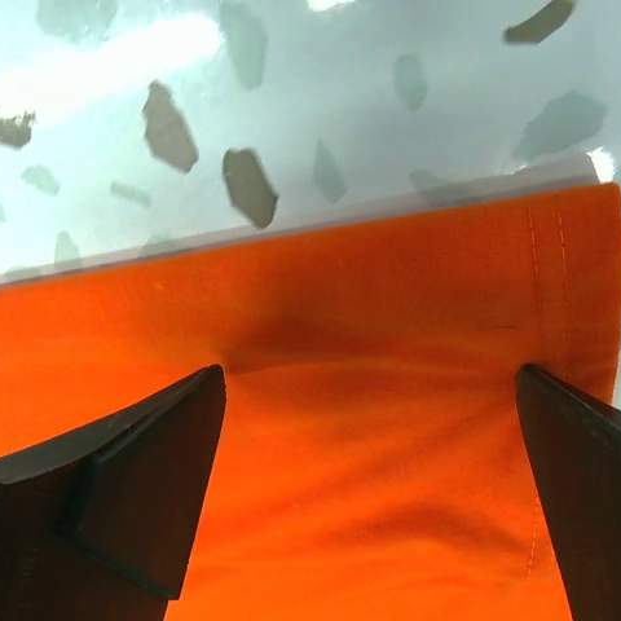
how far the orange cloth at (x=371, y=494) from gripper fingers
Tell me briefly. The distance from the fingertips to the orange cloth at (x=371, y=494) is 1.8 inches.
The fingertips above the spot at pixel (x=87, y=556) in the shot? Yes.
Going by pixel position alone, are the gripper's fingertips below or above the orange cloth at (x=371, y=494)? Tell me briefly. The gripper's fingertips appear above the orange cloth at (x=371, y=494) in the shot.
